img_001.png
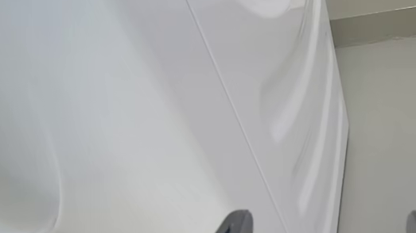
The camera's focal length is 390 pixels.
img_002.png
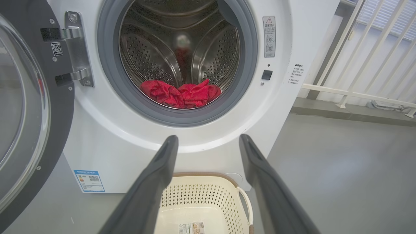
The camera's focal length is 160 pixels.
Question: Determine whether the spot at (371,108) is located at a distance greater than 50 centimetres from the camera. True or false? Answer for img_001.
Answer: true

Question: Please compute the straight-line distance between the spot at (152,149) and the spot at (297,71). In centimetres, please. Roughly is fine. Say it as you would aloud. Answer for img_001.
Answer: twenty-three centimetres

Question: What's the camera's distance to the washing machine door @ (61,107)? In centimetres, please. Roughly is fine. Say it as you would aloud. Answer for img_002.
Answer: twenty-six centimetres

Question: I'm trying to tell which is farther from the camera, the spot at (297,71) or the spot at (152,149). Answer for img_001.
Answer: the spot at (297,71)

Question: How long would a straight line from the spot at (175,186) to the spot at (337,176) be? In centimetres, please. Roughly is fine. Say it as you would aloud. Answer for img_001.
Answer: thirty-seven centimetres

